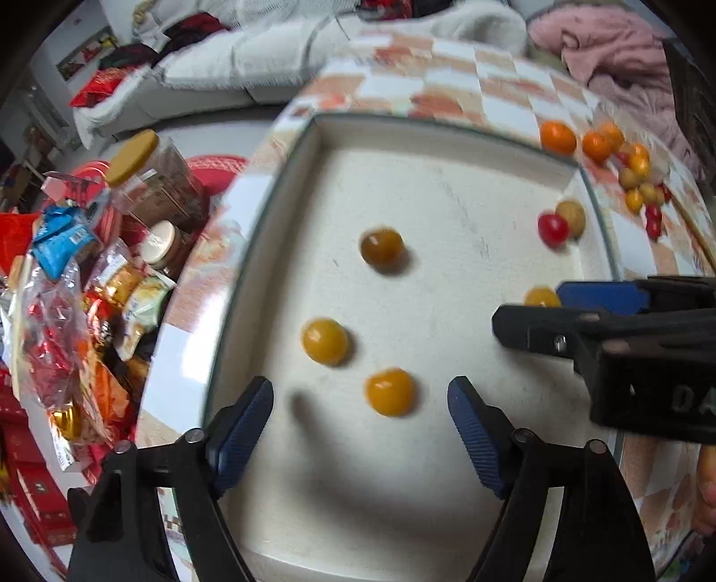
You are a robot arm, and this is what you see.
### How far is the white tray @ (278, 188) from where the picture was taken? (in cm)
Approximately 14.1 centimetres.

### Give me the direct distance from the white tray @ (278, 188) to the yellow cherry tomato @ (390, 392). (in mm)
Approximately 122 millimetres.

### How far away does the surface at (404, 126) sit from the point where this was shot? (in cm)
Approximately 16.2 centimetres.

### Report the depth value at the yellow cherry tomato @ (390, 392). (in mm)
Approximately 115 millimetres.

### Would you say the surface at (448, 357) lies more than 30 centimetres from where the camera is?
No.

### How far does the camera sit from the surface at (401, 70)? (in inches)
Approximately 9.5 inches.

